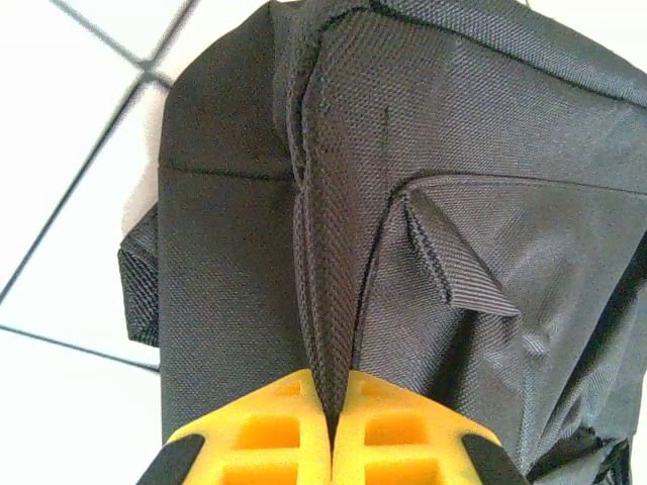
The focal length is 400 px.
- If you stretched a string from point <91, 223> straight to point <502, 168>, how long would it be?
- 177 millimetres
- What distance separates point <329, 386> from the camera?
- 79 millimetres
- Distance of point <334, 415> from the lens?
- 72 millimetres
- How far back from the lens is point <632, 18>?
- 369 millimetres
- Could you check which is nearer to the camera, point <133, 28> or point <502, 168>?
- point <133, 28>
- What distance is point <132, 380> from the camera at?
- 161 millimetres
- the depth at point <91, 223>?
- 141 millimetres
